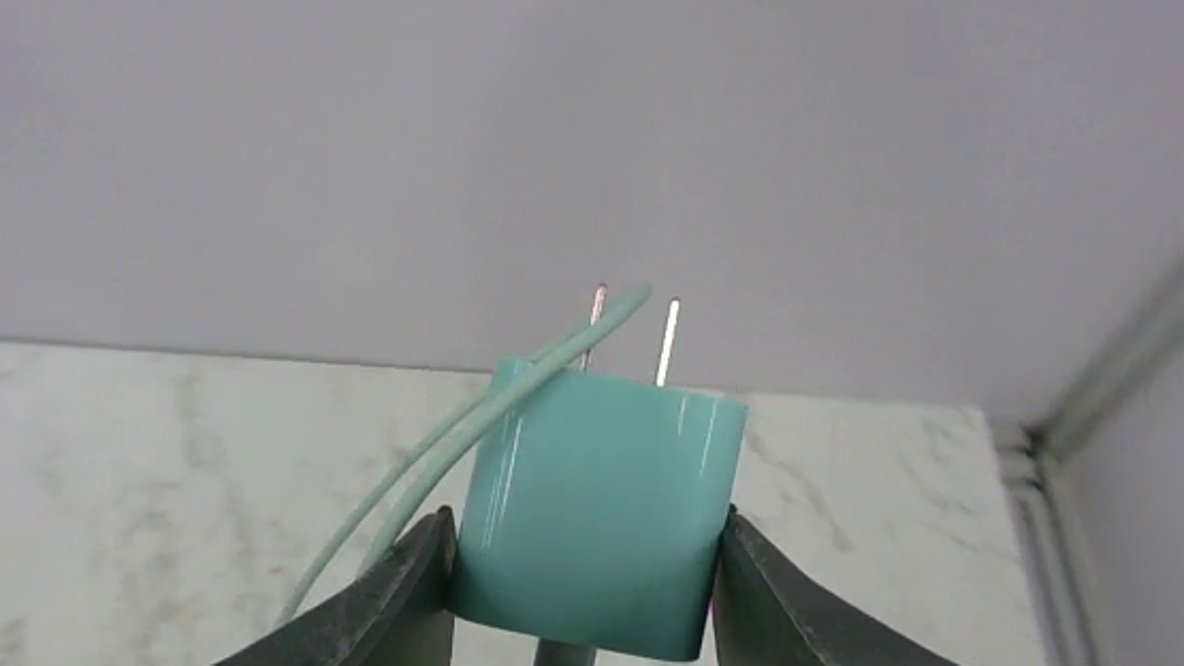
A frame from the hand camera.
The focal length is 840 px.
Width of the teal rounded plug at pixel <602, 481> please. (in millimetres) About 39mm
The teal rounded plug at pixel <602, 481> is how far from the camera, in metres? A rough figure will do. About 0.13m
